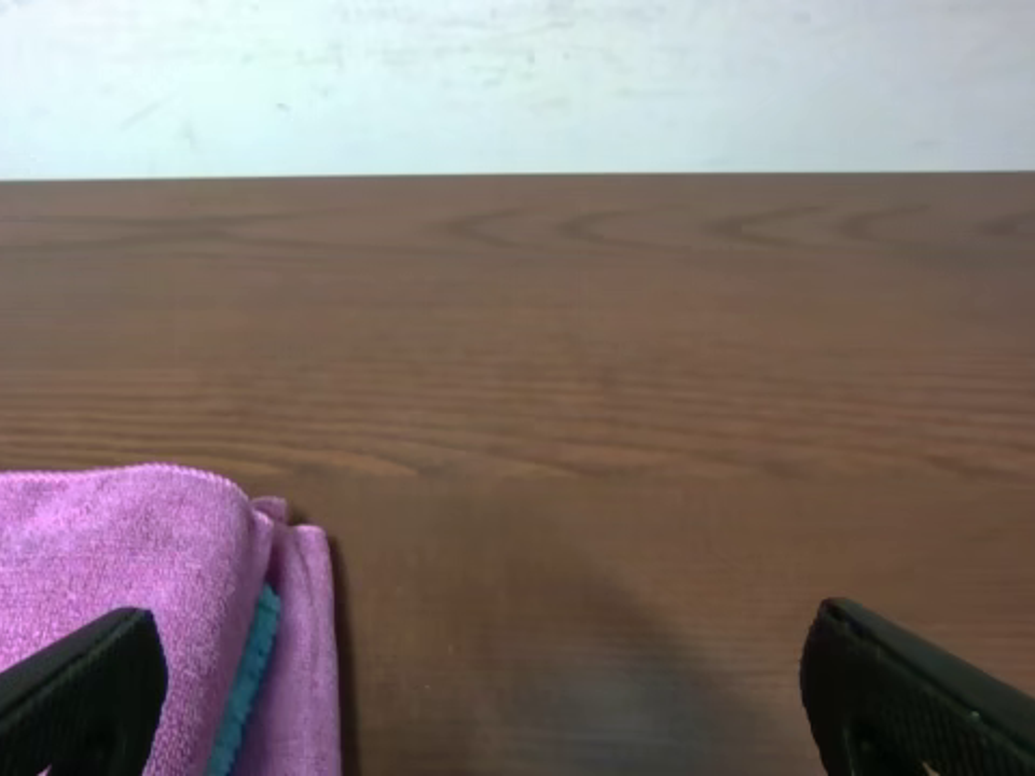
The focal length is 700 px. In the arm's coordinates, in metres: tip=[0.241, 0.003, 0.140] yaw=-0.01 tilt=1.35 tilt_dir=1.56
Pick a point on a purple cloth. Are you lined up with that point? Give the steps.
Purple cloth: at (85, 542)
Where the gripper would land if lowered vertically: below the image
Error right in the image ≈ -0.107 m
Error up in the image ≈ 0.071 m
Image right, in the arm's axes = (cos(yaw), sin(yaw)) = (cos(-0.01), sin(-0.01)) = (1.000, -0.010)
Image up, in the arm's axes = (-sin(yaw), cos(yaw)) = (0.010, 1.000)
Move = error right × image right + error up × image up = -0.107 × (1.000, -0.010) + 0.071 × (0.010, 1.000) = (-0.106, 0.072) m
Target = tip + move = (0.241, 0.003) + (-0.106, 0.072) = (0.135, 0.075) m
Distance to move = √((-0.106)² + 0.072²) = 0.128 m
Lined up (within 0.02 m)? 0.128 ≥ 0.02, so no
